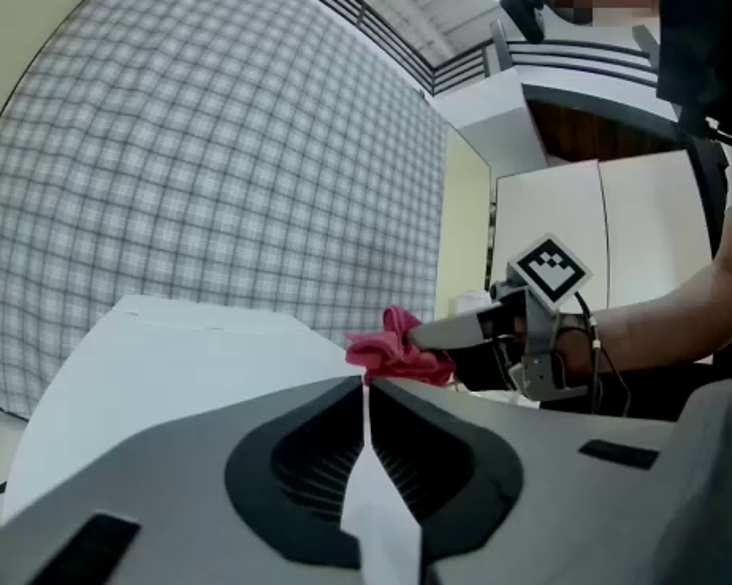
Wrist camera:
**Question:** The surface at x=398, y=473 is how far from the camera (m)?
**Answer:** about 0.088 meters

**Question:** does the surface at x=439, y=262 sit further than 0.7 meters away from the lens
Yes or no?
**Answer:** yes

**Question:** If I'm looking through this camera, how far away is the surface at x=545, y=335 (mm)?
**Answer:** about 168 millimeters

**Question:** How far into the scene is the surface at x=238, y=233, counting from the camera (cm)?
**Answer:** about 61.1 centimeters

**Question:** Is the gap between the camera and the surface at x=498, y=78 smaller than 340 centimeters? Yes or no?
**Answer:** yes

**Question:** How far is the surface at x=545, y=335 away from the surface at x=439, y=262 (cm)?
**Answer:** about 119.9 centimeters

